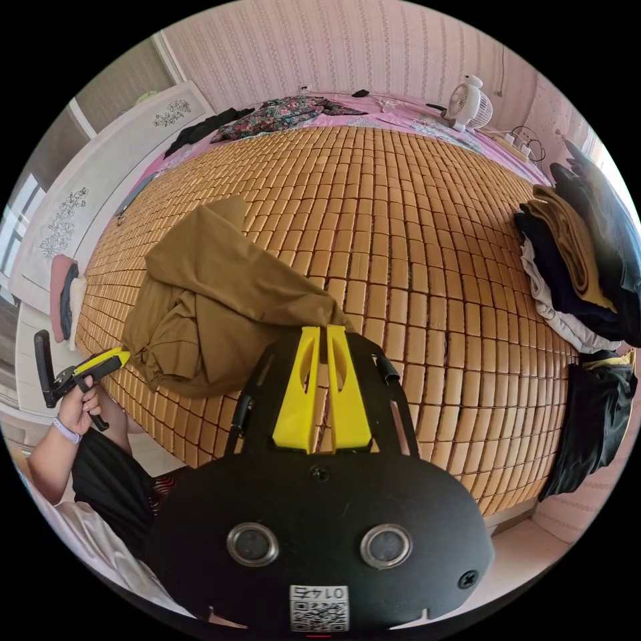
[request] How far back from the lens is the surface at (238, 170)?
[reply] 0.332 m
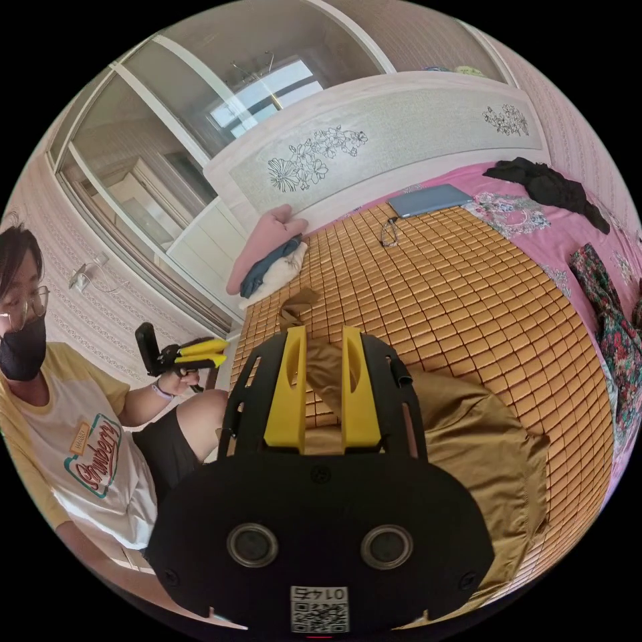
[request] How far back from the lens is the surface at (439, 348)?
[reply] 0.270 m
